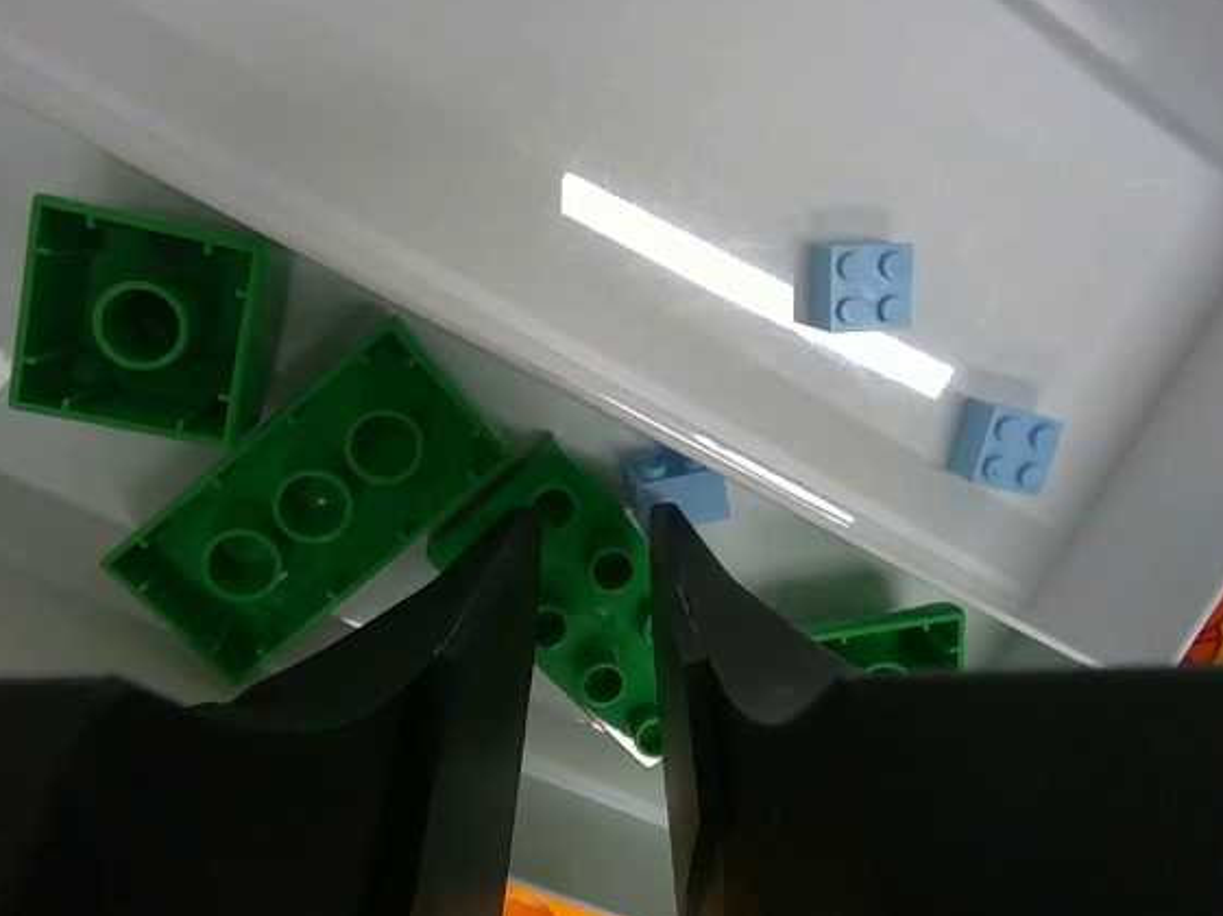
Held up as a printed transparency and seen from its reverse side, which side of the tiny light blue plastic lego located at [1003, 448] would the stray light blue brick located at [659, 476] be on, right or left?
right
Suppose someone exchanges the positions of the stray light blue brick located at [659, 476] and the tiny light blue plastic lego located at [1003, 448]; where would the stray light blue brick located at [659, 476] sit relative to the tiny light blue plastic lego located at [1003, 448] in the photo, left or right?
right
